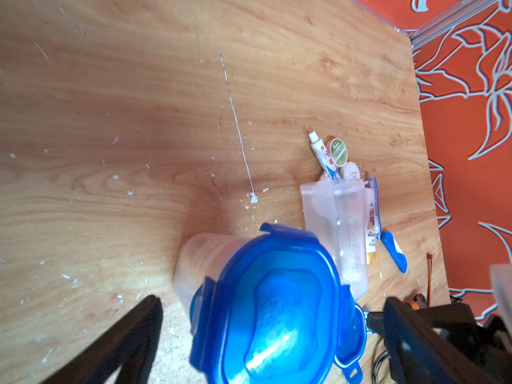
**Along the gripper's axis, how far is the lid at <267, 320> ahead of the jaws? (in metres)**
~0.005 metres

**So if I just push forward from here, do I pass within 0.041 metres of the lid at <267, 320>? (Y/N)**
Y

